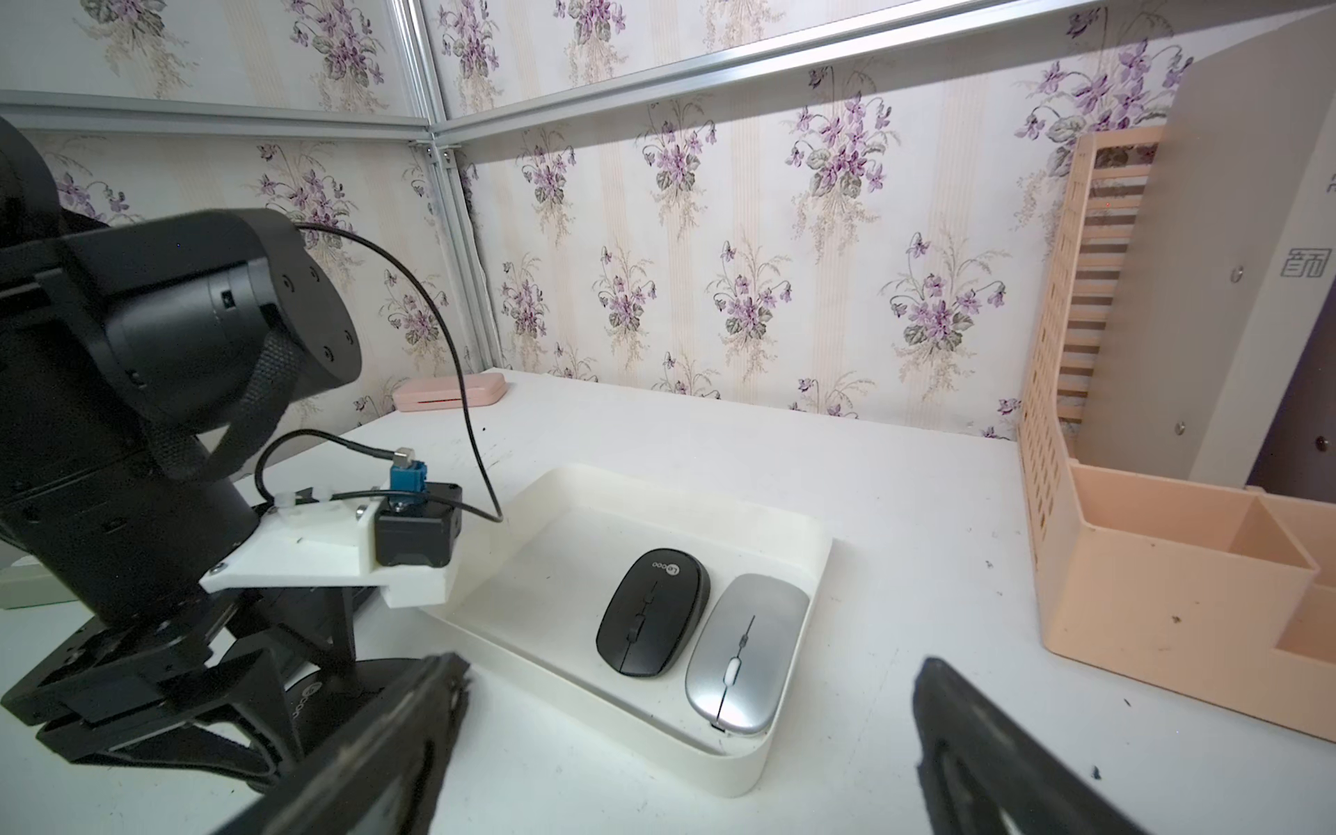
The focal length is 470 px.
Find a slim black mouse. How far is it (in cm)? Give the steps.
Location: (653, 611)
Edges: (615, 592), (689, 632)
Size in the image = sqrt((689 - 615)^2 + (632 - 592)^2) = 84 px
Actual size ≈ 5.6 cm
Depth = focal length * actual size / size in the image = 470 * 5.6 / 84 = 31.3 cm
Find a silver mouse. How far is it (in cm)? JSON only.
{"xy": [745, 651], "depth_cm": 28.8}
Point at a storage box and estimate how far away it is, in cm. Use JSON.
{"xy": [651, 752], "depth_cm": 24.4}
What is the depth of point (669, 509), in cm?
42.5
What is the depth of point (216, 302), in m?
0.17
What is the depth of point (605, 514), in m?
0.45
